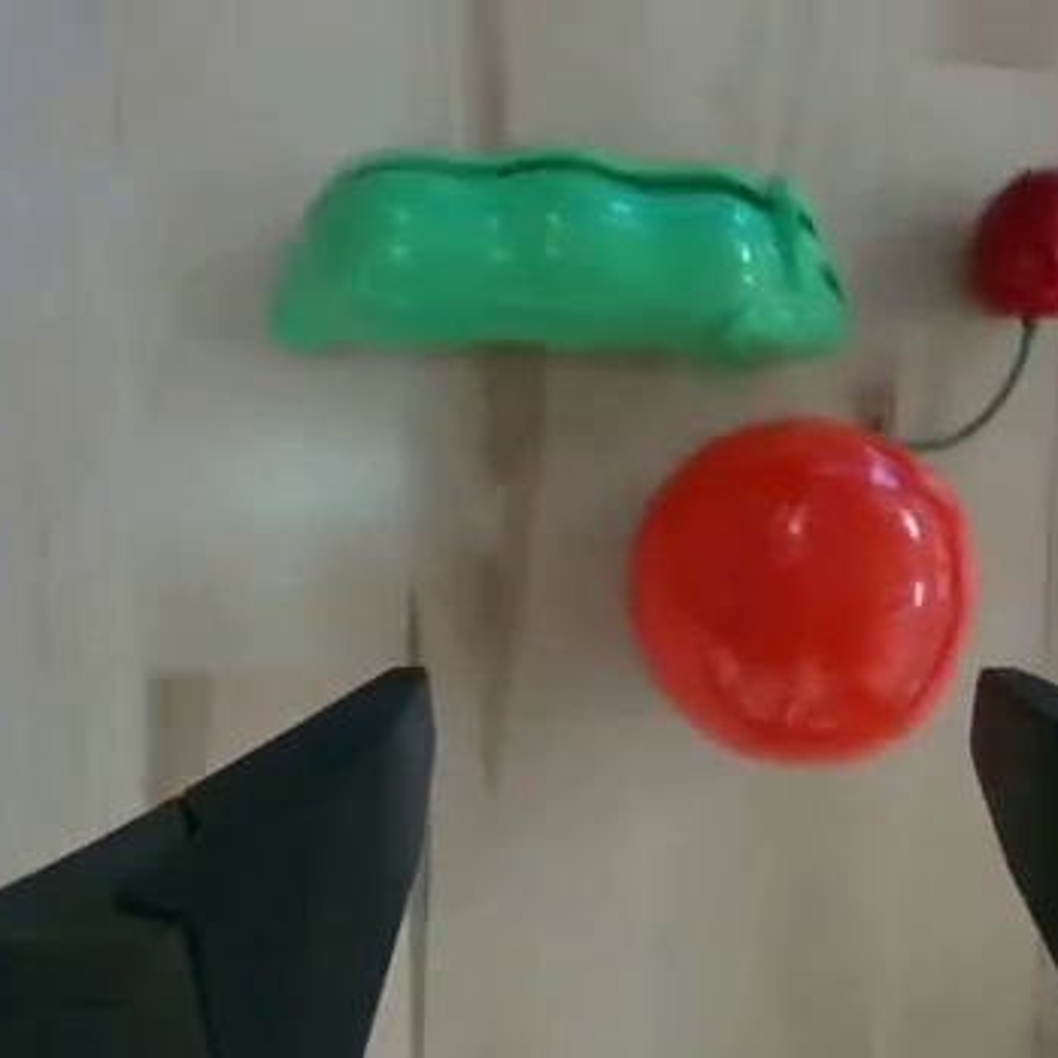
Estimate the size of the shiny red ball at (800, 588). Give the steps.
True size ≈ 5.4 cm
Edge pixels: (800, 419), (800, 762)
Size in the image = 762 − 419 = 343 px
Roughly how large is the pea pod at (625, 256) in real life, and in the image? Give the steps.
True size ≈ 8.1 cm
Edge pixels: (294, 245), (827, 264)
Size in the image = √((827 − 294)² + (264 − 245)²) = 533 px
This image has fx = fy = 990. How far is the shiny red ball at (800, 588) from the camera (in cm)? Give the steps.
Distance = focal length × true size ÷ size in the image = 990 × 5.4 ÷ 343 = 15.6 cm
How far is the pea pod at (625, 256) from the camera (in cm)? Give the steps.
Distance = focal length × true size ÷ size in the image = 990 × 8.1 ÷ 533 = 15.0 cm
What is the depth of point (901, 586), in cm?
14.7
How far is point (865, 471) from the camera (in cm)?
15.0
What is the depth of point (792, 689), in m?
0.149
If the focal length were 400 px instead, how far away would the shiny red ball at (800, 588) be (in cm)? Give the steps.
Distance = focal length × true size ÷ size in the image = 400 × 5.4 ÷ 343 = 6.3 cm
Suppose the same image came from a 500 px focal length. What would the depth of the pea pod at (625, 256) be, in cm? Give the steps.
Distance = focal length × true size ÷ size in the image = 500 × 8.1 ÷ 533 = 7.6 cm
